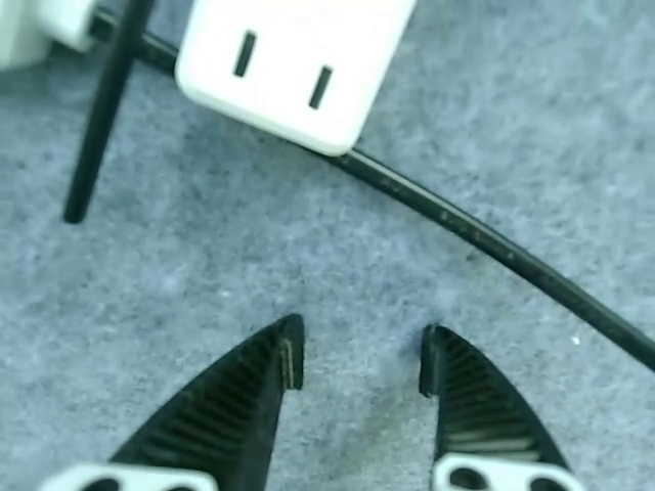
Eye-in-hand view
(1) Let me know the depth of the spot at pixel <32, 313>. Reply in plain English.
Solution: I'd estimate 12.0 cm.
(2) From the camera, how far is the spot at pixel <474, 169>? Reply in plain English.
Solution: Maybe 10.0 cm.
(3) How far away from the viewer does the spot at pixel <309, 463> sit? Reply in plain English.
Solution: It's 14.3 cm away.
(4) Give me the depth of the spot at pixel <149, 460>. Reply in plain English.
Solution: Roughly 7.7 cm.
(5) Which is farther from the spot the photo was taken from, the spot at pixel <158, 25> or the spot at pixel <87, 273>? Reply in plain English.
Solution: I'd go with the spot at pixel <87, 273>.
